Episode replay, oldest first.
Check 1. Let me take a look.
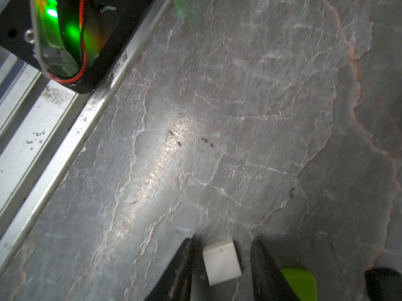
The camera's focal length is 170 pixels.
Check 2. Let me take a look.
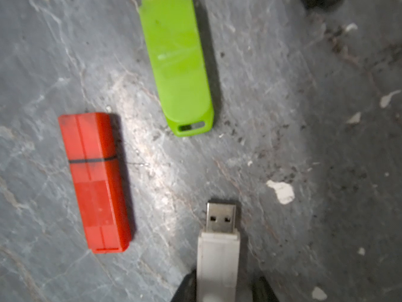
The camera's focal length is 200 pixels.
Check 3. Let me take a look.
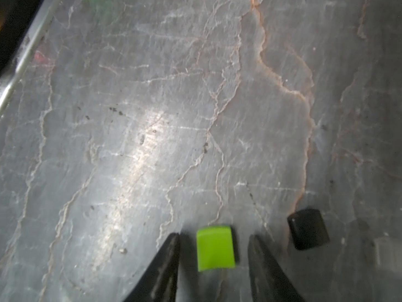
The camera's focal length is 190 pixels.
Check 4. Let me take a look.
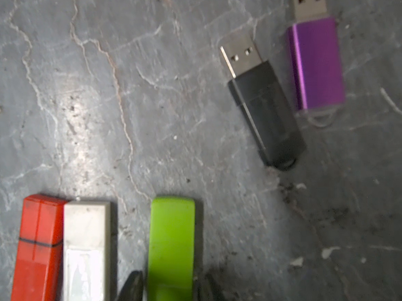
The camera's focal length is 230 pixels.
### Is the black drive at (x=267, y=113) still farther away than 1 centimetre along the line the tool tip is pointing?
Yes.

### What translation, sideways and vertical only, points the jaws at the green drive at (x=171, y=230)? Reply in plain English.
The sideways and vertical offset from the gripper's axis to the green drive at (x=171, y=230) is 0.2 centimetres left and 2.2 centimetres up.

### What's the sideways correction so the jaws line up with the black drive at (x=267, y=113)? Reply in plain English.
The horizontal offset in the image from the tool tip to the black drive at (x=267, y=113) is 3.5 centimetres right.

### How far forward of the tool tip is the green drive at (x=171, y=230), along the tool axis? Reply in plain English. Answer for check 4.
Measured along the approach axis, the fingertips are short of the green drive at (x=171, y=230) by 0.6 centimetres.

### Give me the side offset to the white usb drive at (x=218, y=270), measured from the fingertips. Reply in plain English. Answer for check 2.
The horizontal offset in the image from the tool tip to the white usb drive at (x=218, y=270) is 0.4 centimetres left.

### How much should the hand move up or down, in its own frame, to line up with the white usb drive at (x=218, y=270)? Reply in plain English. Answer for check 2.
Aligning the fingers with the white usb drive at (x=218, y=270), as seen in the wrist camera, takes a vertical move of 1.3 centimetres up.

